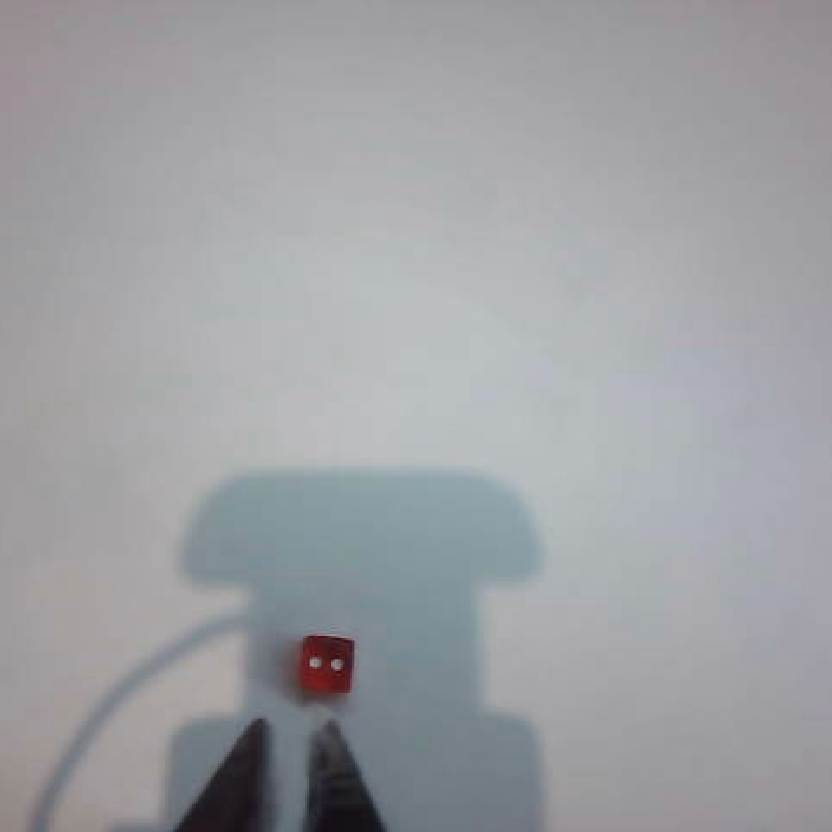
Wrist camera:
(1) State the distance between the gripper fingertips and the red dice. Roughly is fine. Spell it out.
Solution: Eighty-eight millimetres
